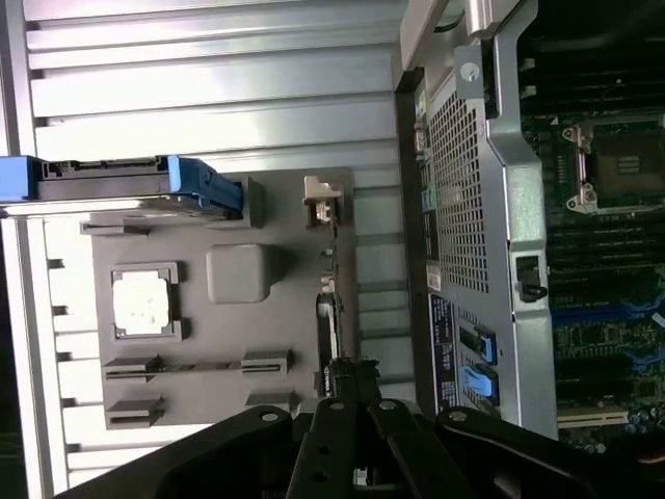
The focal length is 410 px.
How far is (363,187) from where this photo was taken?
0.343m

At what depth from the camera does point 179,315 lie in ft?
1.120

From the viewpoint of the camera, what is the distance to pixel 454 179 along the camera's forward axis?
24.4cm

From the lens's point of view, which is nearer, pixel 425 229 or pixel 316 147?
pixel 425 229

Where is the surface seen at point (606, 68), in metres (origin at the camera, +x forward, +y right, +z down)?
(0.321, 0.218, -0.148)

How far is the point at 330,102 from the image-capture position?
341 millimetres

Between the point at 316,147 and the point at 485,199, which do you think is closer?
the point at 485,199

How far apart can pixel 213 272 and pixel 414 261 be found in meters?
0.180

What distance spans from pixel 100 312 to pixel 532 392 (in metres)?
0.327

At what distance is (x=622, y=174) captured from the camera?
1.057 feet

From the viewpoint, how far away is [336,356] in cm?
26.5

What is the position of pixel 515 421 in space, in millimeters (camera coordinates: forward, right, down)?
(181, 82, 75)

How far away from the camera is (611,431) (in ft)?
1.071

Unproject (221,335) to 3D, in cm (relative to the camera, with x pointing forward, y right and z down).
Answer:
(34.4, -9.2, 6.8)

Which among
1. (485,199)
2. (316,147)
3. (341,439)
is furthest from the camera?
(316,147)

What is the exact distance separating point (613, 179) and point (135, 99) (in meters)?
0.398

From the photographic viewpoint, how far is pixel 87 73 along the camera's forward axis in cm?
34.6

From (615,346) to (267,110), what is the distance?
345 millimetres

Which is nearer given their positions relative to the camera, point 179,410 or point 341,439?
point 341,439

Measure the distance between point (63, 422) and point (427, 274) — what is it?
0.338m

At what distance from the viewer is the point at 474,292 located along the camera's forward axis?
22.5 cm

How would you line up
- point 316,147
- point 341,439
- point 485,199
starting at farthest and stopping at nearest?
point 316,147 → point 485,199 → point 341,439

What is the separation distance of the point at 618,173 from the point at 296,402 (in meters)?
0.321
